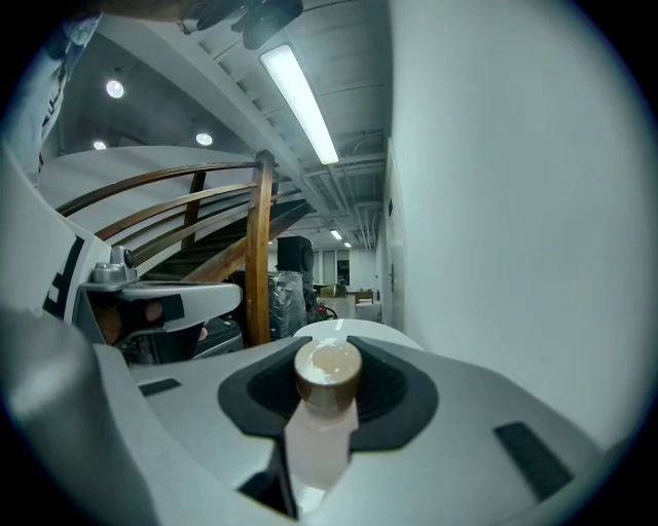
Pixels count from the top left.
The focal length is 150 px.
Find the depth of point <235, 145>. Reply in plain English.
Estimated at 6.6 ft.
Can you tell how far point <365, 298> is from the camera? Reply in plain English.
Maybe 14.8 ft.
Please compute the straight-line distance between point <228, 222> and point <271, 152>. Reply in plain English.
5.2 ft
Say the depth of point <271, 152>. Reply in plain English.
Around 4.3 ft.
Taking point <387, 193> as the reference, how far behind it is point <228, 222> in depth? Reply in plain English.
Approximately 2.3 ft.
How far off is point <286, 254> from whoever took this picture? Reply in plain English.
Close to 8.3 ft.
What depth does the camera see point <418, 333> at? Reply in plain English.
Somewhere near 2.1 ft.
